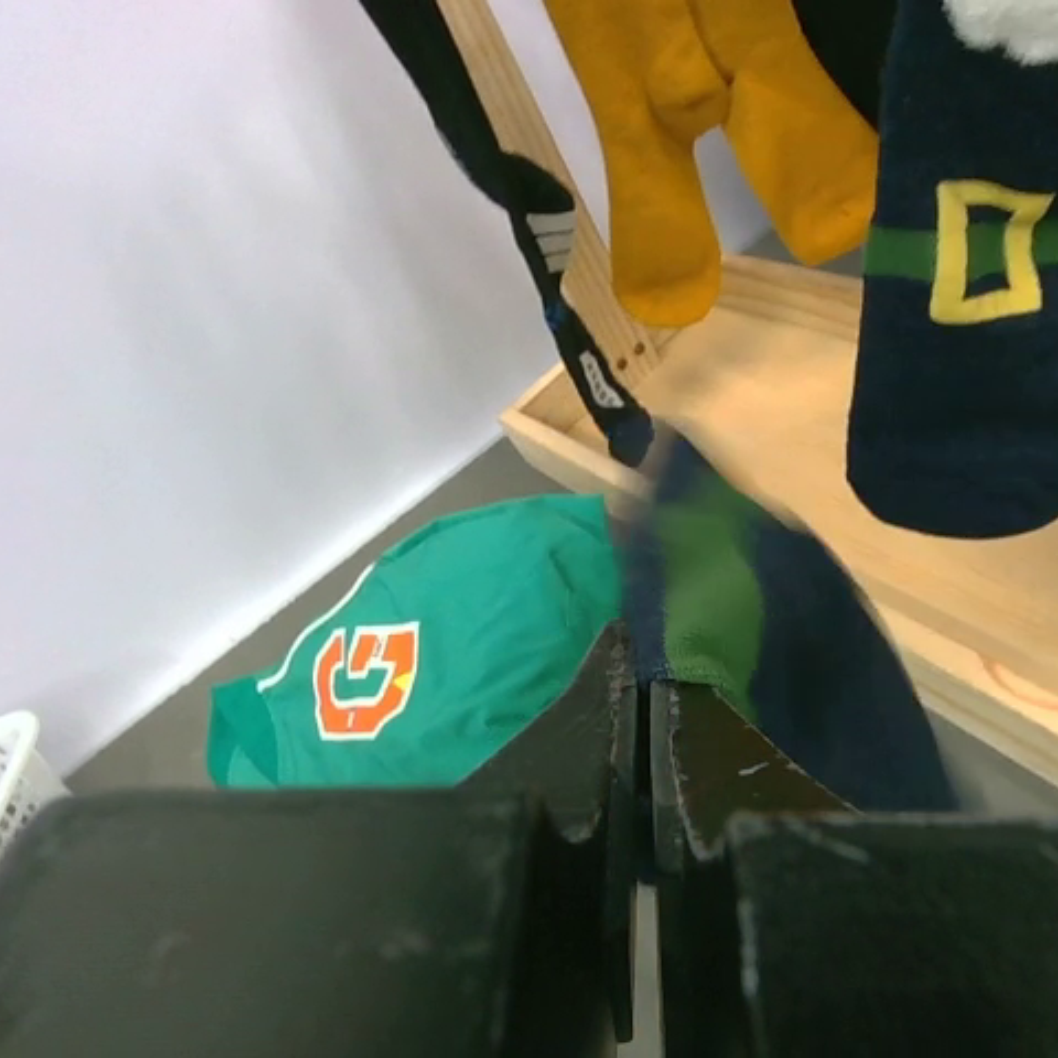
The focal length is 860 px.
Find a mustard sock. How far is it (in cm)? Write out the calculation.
Location: (803, 144)
Endpoints: (733, 147), (835, 86)
Size in pixels = √((835 - 733)² + (147 - 86)²) = 119 px
Real size ≈ 6.4 cm
Depth = focal length · real size / size in pixels = 860 · 6.4 / 119 = 46.3 cm
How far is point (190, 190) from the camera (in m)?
0.606
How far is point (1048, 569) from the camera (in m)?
0.454
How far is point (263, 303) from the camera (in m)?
0.660
